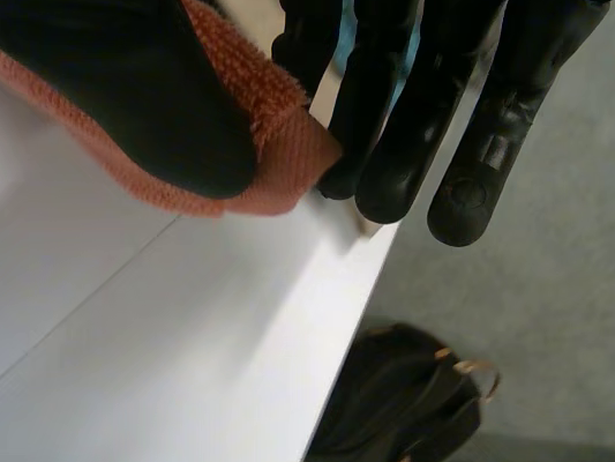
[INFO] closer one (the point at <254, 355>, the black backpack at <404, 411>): the point at <254, 355>
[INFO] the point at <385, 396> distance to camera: 37.1 inches
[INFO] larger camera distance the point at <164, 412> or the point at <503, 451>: the point at <503, 451>
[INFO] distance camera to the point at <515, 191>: 29.2 inches
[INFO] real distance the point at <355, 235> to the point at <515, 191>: 20.6 inches
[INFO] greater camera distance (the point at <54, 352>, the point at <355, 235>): the point at <355, 235>
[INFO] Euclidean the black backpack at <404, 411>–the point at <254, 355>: 32.3 inches
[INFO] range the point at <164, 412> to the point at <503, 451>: 47.9 inches
